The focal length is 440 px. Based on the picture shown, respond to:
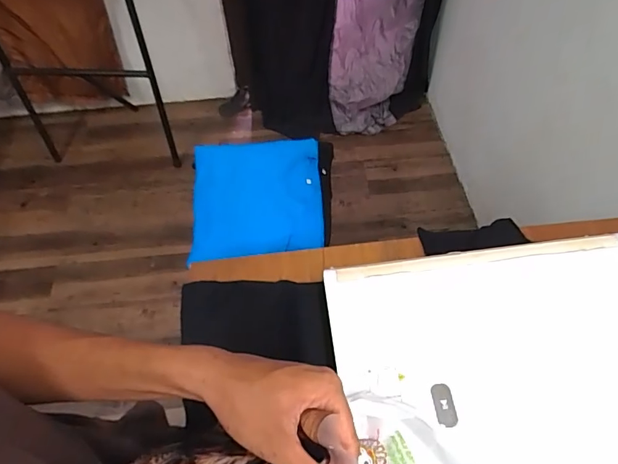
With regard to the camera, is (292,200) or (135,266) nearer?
(292,200)

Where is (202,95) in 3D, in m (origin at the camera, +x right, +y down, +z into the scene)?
(-0.519, -0.663, 2.149)

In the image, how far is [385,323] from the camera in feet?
1.929

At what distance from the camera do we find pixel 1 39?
1679 millimetres

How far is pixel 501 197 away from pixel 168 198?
5.430 feet

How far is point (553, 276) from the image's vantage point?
0.602 m

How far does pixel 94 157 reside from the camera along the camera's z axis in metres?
1.991

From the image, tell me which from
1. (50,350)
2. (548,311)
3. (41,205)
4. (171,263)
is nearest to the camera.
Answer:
(50,350)

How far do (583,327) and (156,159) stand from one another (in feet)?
5.835

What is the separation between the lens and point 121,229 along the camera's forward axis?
180.2cm

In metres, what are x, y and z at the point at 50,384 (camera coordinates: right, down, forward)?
(-0.198, 0.116, 0.337)

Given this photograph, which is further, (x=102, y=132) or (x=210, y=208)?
(x=102, y=132)

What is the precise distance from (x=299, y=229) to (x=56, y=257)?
1.133m

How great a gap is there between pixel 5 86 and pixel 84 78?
44.3 cm

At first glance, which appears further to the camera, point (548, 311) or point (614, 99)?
point (614, 99)

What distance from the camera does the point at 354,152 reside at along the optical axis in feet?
6.565

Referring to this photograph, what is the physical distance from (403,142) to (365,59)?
412 millimetres

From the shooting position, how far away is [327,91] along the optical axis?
82.35 inches

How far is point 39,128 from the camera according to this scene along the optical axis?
1907mm

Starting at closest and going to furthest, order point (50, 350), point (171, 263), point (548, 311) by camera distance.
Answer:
point (50, 350)
point (548, 311)
point (171, 263)

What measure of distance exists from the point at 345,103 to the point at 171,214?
961 mm

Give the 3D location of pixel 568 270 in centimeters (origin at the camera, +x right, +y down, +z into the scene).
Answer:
(35.7, 5.3, 60.5)

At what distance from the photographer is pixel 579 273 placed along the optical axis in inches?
23.72
